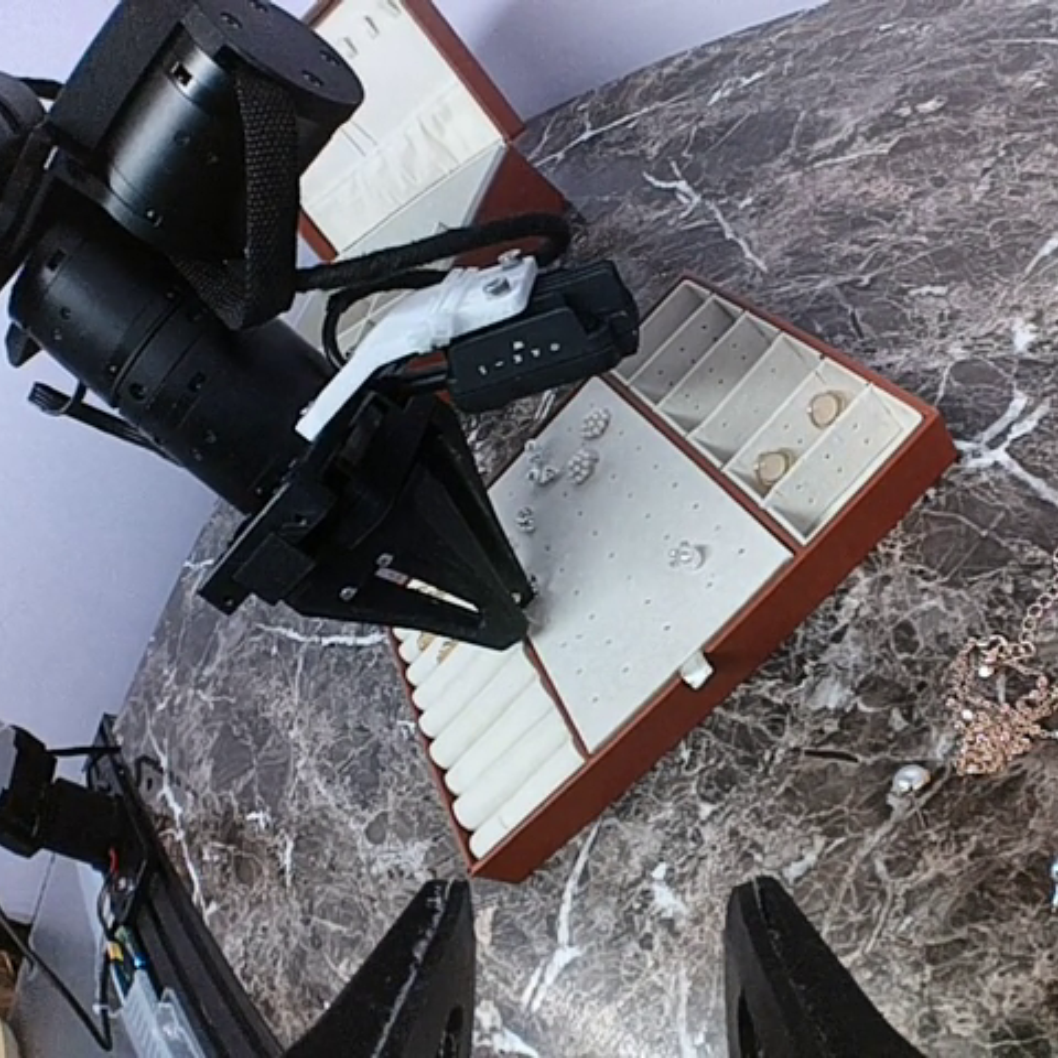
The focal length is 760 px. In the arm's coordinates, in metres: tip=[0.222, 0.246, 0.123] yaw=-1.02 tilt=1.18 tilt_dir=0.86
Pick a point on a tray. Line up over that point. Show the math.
Tray: pixel (783, 607)
Spot straight below the gripper: (868, 940)
Gap right in the picture: about -0.007 m
Gap up in the picture: about 0.099 m
Picture right, in the arm's axes = (cos(yaw), sin(yaw)) = (cos(-1.02), sin(-1.02)) = (0.523, -0.852)
Picture up, in the arm's axes = (-sin(yaw), cos(yaw)) = (0.852, 0.523)
Move = gap right * picture right + gap up * picture up = -0.007 * (0.523, -0.852) + 0.099 * (0.852, 0.523) = (0.081, 0.058) m
New position = tip + move = (0.222, 0.246) + (0.081, 0.058) = (0.303, 0.304) m
Length of the move = sqrt(0.081^2 + 0.058^2) = 0.100 m
Lined up before moving (within 0.02 m)? 0.100 >= 0.02, so no
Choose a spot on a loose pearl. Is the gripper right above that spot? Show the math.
Loose pearl: pixel (909, 776)
Spot straight below the gripper: (868, 940)
Gap right in the picture: about 0.018 m
Gap up in the picture: about 0.041 m
Picture right, in the arm's axes = (cos(yaw), sin(yaw)) = (cos(-1.02), sin(-1.02)) = (0.523, -0.852)
Picture up, in the arm's axes = (-sin(yaw), cos(yaw)) = (0.852, 0.523)
Move = gap right * picture right + gap up * picture up = 0.018 * (0.523, -0.852) + 0.041 * (0.852, 0.523) = (0.044, 0.006) m
New position = tip + move = (0.222, 0.246) + (0.044, 0.006) = (0.266, 0.252) m
Length of the move = sqrt(0.044^2 + 0.006^2) = 0.044 m
Lined up (within 0.02 m)? 0.044 >= 0.02, so no
